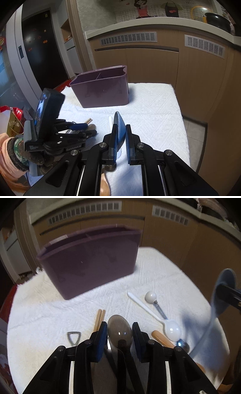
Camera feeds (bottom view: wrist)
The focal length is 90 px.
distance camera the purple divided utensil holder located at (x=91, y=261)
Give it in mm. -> 137 millimeters
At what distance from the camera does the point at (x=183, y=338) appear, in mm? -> 130 millimeters
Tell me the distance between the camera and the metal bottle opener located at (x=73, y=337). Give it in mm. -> 129 millimeters
